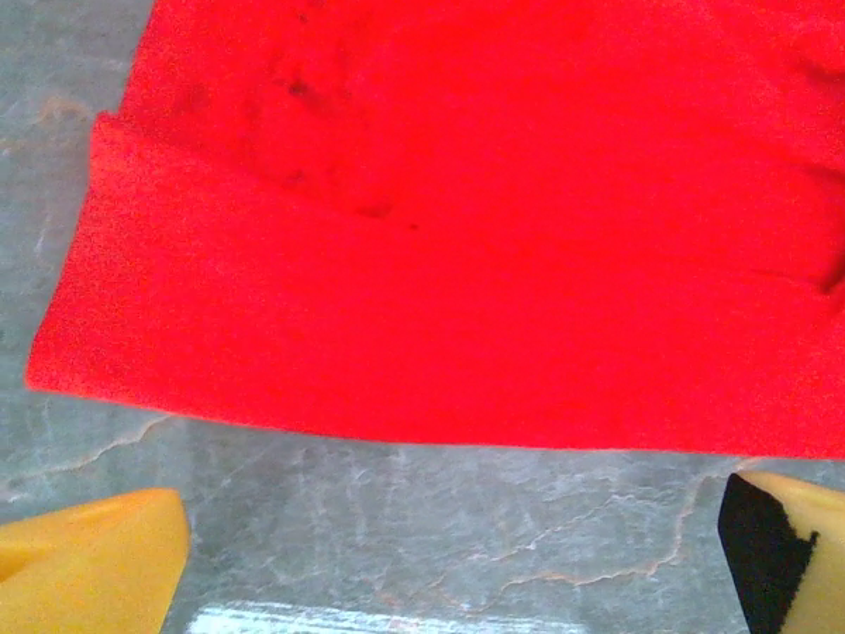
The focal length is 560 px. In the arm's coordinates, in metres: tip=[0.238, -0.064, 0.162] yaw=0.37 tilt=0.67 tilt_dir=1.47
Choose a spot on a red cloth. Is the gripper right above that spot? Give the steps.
Red cloth: at (561, 203)
Going straight down, the gripper lands at: (337, 426)
Error right in the image ≈ 0.105 m
Error up in the image ≈ 0.103 m
Image right, in the arm's axes = (cos(yaw), sin(yaw)) = (cos(0.37), sin(0.37)) = (0.932, 0.362)
Image up, in the arm's axes = (-sin(yaw), cos(yaw)) = (-0.362, 0.932)
Move = error right * image right + error up * image up = 0.105 * (0.932, 0.362) + 0.103 * (-0.362, 0.932) = (0.061, 0.134) m
New position = tip + move = (0.238, -0.064) + (0.061, 0.134) = (0.299, 0.070) m
Length of the move = sqrt(0.061^2 + 0.134^2) = 0.147 m
Lined up (within 0.02 m)? 0.147 >= 0.02, so no
